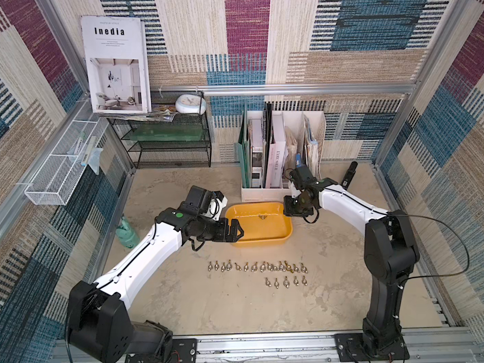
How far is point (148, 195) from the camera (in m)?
1.134
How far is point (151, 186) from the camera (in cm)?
115.1
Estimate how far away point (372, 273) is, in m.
0.566
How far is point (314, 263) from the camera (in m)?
0.924
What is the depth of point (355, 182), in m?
1.157
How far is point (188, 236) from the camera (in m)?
0.600
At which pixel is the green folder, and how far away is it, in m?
(244, 144), 0.864 m
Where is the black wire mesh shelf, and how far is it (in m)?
(184, 140), 0.947 m
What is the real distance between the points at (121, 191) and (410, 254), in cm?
113.4
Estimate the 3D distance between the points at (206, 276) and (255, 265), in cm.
17.5
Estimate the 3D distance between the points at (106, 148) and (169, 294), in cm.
65.2
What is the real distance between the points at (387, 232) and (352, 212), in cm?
8.3
